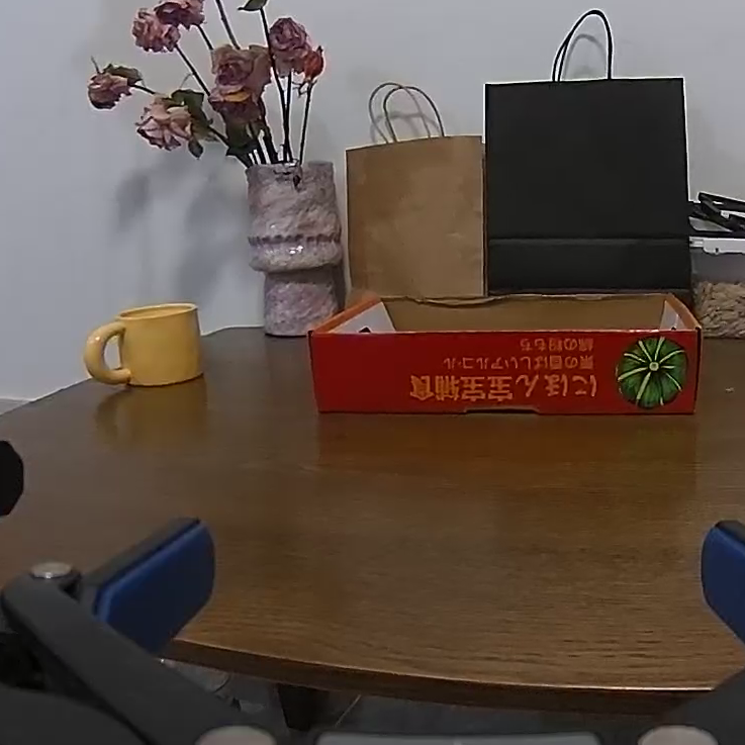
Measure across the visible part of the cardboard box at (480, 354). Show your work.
True span ≈ 32.3 cm
Endpoints: (310, 354), (699, 354)
Span in the image = 699 − 310 = 389 px
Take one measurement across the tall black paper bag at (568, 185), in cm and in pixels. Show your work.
True span ≈ 25.2 cm
Endpoints: (485, 186), (687, 184)
Span in the image = √((687 − 485)² + (186 − 184)²) = 202 px
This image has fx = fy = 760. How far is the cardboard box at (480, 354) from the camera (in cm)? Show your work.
Depth = focal length × true span ÷ span in the image = 760 × 32.3 ÷ 389 = 63.1 cm
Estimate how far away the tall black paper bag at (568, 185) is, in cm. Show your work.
Depth = focal length × true span ÷ span in the image = 760 × 25.2 ÷ 202 = 94.8 cm
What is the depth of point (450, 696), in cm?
27.4
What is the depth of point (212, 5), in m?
1.072
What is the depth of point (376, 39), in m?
1.032
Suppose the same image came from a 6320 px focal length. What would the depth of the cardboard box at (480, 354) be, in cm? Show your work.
Depth = focal length × true span ÷ span in the image = 6320 × 32.3 ÷ 389 = 524.8 cm
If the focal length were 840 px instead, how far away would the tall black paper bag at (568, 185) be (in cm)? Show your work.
Depth = focal length × true span ÷ span in the image = 840 × 25.2 ÷ 202 = 104.8 cm
